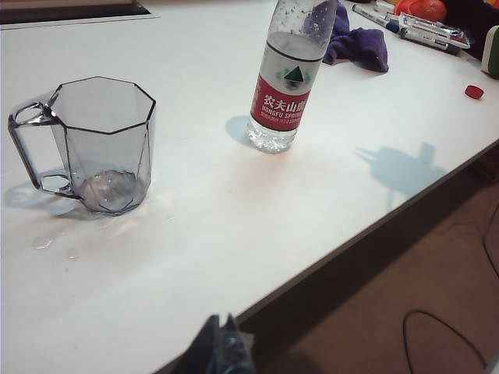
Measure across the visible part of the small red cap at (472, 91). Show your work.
Real span ≈ 3.6 cm
Opposite edges: (464, 88), (482, 95)
Apparent span = √((482 − 464)² + (95 − 88)²) = 19 px
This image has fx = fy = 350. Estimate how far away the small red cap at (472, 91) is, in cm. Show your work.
Distance from the camera = focal length × real span / apparent span = 350 × 3.6 / 19 = 66.3 cm
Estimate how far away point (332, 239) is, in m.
0.368
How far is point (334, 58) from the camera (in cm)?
68.7
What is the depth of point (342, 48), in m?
0.685
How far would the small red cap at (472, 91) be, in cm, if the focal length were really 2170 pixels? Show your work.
Distance from the camera = focal length × real span / apparent span = 2170 × 3.6 / 19 = 411.2 cm
